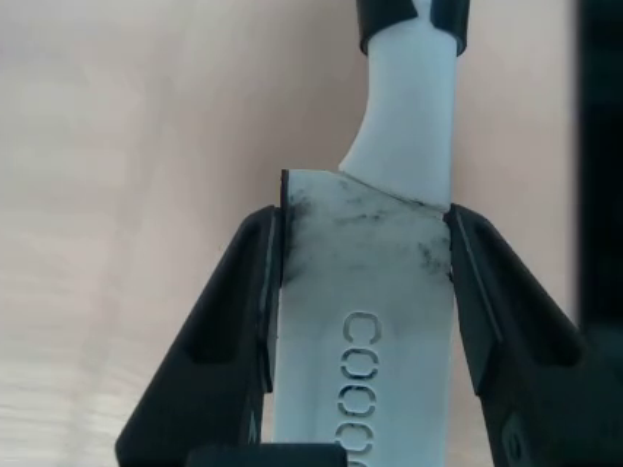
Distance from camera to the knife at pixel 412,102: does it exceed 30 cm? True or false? False
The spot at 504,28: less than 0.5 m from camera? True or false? True
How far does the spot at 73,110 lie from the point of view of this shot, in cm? I'd say 26.0 cm.
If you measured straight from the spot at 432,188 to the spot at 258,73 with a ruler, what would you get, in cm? Around 16.0 cm, point to point.
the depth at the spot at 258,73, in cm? 25.9 cm or so.
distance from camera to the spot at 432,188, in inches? Maybe 5.2 in.
